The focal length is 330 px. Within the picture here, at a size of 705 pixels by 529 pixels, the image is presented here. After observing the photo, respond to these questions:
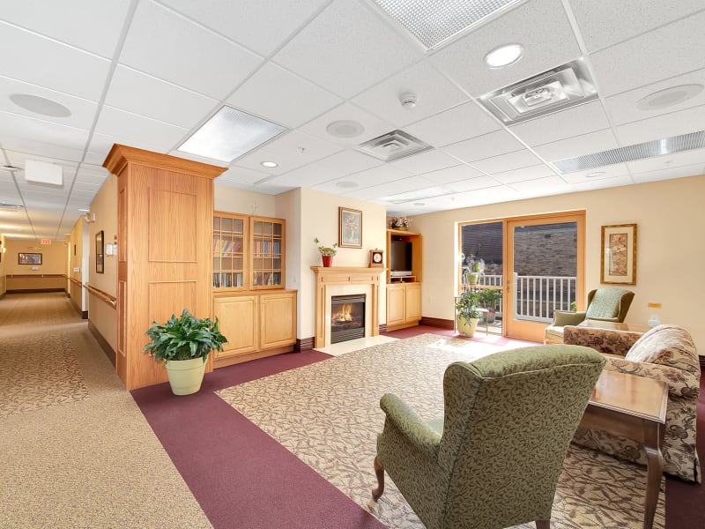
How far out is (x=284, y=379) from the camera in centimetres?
399

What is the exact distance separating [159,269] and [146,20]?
8.76ft

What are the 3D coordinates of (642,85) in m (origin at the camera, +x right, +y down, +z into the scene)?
(1.99, -1.23, 2.36)

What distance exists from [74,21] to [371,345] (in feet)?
16.8

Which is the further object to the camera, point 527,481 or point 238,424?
point 238,424

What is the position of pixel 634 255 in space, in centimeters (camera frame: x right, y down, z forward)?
(413, -13, 505)

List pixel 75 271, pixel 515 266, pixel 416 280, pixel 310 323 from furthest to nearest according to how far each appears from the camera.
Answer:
pixel 75 271
pixel 416 280
pixel 515 266
pixel 310 323

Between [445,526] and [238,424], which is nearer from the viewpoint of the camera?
[445,526]

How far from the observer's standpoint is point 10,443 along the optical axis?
244 cm

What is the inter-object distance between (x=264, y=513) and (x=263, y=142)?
3080 mm

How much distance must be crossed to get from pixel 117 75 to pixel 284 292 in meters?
3.53

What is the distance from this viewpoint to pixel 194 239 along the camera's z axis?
13.1 feet

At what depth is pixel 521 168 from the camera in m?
4.28

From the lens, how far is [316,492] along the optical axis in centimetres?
202

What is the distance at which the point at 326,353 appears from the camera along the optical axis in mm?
5156

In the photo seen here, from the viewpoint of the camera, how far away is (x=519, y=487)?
1.44 meters

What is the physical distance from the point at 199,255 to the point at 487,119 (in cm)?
342

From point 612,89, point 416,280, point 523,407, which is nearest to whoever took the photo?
point 523,407

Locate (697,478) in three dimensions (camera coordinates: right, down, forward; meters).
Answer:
(2.16, 1.34, 2.17)

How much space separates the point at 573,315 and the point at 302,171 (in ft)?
14.3

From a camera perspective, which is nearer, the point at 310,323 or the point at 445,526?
the point at 445,526

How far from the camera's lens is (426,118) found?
2.85 metres

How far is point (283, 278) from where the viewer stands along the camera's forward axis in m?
5.61
